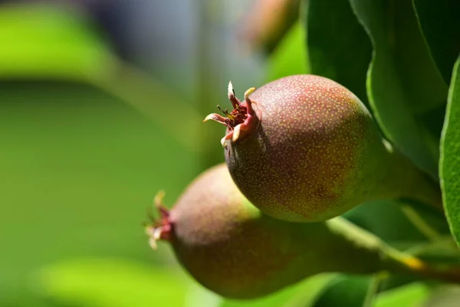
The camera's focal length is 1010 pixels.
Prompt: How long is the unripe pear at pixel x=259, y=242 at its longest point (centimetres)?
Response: approx. 4.8cm

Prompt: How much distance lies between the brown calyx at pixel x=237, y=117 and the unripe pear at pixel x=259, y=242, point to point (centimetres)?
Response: approx. 2.8cm

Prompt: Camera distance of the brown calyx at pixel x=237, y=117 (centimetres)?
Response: approx. 15.5cm

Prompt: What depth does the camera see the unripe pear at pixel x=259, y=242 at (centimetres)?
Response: approx. 17.4cm

